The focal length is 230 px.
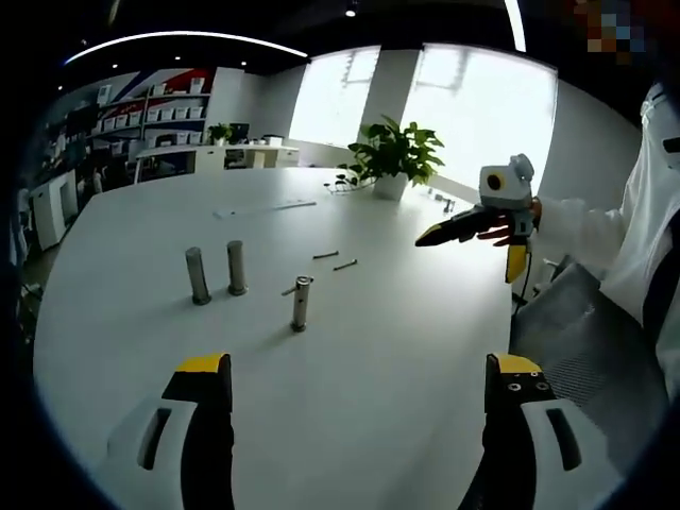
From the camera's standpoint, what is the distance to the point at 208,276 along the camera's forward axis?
0.851ft

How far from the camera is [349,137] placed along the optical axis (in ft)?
9.795

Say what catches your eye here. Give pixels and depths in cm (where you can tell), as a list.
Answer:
- potted plant [395, 159]: 82.2 cm
- white sleeve [584, 223]

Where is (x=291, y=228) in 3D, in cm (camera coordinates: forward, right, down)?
(45.1, -13.2, -6.4)

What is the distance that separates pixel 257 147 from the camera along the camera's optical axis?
2814 millimetres

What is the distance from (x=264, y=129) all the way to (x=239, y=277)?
5281mm

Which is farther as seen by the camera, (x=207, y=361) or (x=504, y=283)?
(x=504, y=283)

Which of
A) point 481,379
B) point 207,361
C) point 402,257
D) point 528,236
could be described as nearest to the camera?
point 207,361

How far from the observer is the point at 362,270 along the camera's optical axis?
0.369 meters

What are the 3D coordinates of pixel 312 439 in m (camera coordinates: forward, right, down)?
(0.130, -0.033, 0.139)

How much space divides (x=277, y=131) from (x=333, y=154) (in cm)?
178.5

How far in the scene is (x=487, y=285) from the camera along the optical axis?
429mm

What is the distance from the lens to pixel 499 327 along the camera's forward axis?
0.303m

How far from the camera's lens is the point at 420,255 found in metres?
0.479

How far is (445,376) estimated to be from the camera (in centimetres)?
20.9

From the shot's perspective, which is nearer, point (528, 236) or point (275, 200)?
point (528, 236)

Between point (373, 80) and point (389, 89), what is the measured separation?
341mm

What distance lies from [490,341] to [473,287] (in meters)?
0.154
